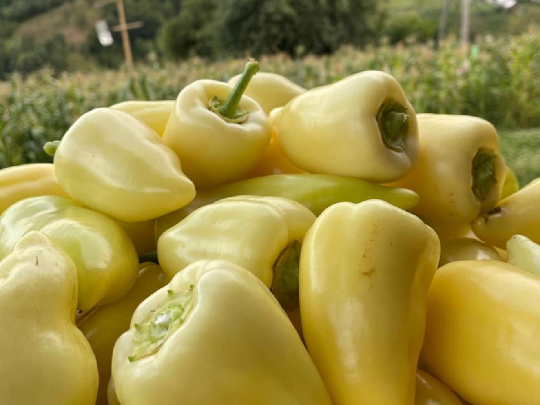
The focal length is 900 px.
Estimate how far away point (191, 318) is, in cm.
36.7
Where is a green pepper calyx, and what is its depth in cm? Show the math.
Location: (161, 323)
Edge pixels: (129, 359), (192, 284)
Apparent span = √((192 − 129)² + (359 − 284)²) = 98 px
True span ≈ 4.2 cm
Distance = focal length × true span ÷ apparent span = 900 × 4.2 ÷ 98 = 38.6 cm
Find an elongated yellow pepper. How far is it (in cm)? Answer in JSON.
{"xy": [368, 309], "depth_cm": 39.3}
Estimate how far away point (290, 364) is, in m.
0.378
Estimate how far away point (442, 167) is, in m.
0.521
